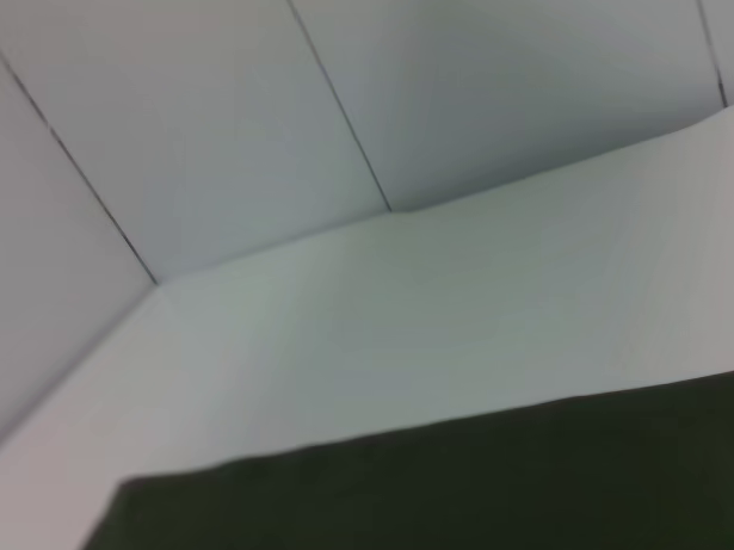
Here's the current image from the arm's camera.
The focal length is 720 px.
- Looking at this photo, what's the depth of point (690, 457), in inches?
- Approximately 15.6 inches
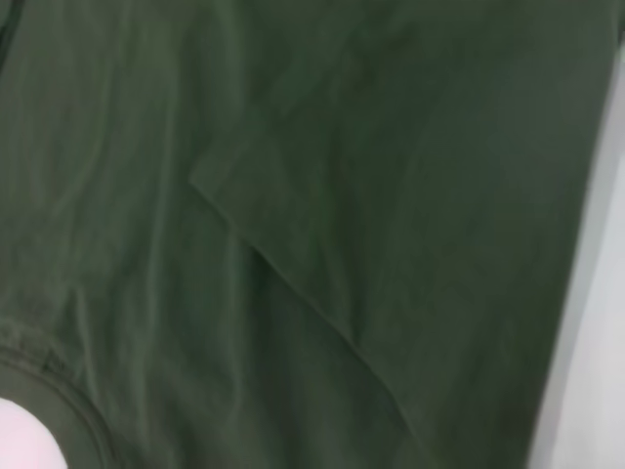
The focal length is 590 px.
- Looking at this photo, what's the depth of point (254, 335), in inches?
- Approximately 10.3 inches
